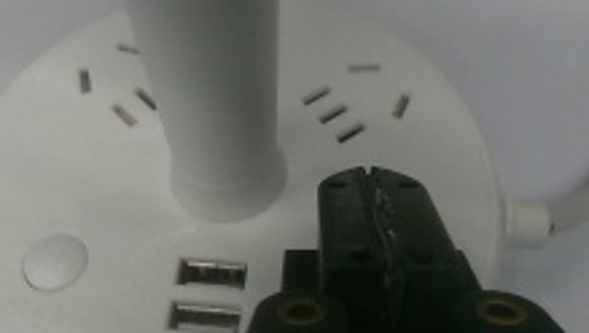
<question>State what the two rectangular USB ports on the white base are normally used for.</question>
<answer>They are normally used for charging or powering devices through a USB cable.</answer>
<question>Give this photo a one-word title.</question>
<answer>Outlets</answer>
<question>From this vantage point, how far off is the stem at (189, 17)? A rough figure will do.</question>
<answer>8cm.</answer>
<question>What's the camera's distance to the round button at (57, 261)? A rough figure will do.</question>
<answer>11cm.</answer>
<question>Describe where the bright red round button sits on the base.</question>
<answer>The round button is white rather than red, and it sits on the left side of the base.</answer>
